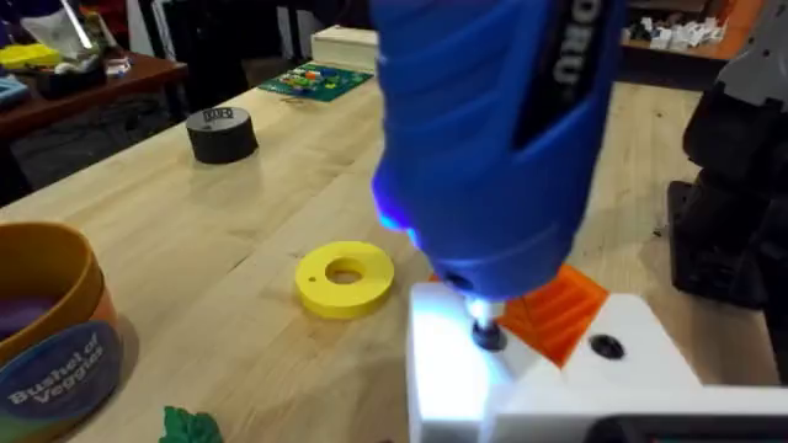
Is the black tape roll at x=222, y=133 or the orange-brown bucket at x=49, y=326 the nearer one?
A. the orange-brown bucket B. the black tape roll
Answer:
A.
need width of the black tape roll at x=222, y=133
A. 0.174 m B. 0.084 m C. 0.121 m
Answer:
B.
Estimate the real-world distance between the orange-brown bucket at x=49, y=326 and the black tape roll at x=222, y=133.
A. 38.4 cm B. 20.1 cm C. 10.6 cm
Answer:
A.
